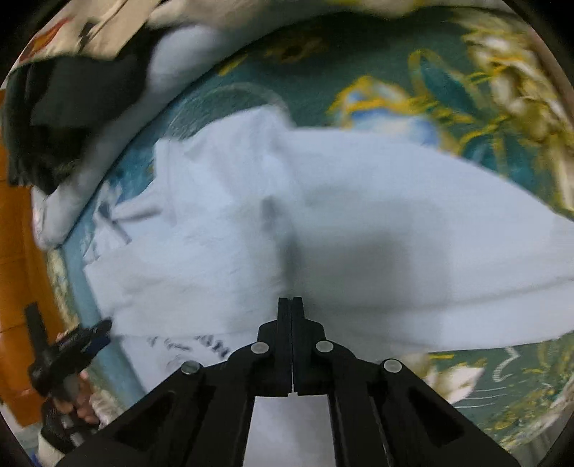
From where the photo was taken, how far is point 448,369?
12.0 cm

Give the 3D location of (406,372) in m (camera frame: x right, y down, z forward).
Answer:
(0.044, 0.046, 0.062)

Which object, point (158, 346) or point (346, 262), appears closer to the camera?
point (346, 262)

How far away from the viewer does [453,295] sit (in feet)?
0.361

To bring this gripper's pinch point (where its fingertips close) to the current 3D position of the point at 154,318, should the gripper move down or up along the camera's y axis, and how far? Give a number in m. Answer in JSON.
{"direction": "down", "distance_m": 0.033}

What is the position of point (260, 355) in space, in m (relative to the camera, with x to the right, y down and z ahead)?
(-0.010, 0.040, 0.076)

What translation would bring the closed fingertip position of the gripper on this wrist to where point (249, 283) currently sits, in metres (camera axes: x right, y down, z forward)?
(-0.026, -0.012, 0.016)

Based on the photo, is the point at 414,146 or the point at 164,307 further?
the point at 164,307

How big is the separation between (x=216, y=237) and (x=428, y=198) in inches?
5.53

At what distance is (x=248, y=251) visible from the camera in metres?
0.143

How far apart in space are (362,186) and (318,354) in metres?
0.094

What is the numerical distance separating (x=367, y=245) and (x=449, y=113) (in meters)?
0.107

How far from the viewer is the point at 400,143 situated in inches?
4.31

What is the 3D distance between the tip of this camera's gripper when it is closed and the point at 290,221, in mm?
52

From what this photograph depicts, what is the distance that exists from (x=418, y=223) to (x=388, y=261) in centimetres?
3.0

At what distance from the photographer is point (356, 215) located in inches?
4.83

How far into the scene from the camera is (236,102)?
0.135 m

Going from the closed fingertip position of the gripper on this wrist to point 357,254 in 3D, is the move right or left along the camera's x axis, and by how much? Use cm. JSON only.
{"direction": "right", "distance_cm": 4.1}

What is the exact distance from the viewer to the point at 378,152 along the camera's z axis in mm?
114

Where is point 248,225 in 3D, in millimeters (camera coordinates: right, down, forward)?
(-24, -14, 140)

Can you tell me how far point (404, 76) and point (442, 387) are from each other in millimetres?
239

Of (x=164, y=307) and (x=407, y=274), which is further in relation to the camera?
(x=164, y=307)

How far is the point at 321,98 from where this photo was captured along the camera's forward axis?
0.118 m

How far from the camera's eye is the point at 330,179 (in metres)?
0.124

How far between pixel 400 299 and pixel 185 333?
173 mm
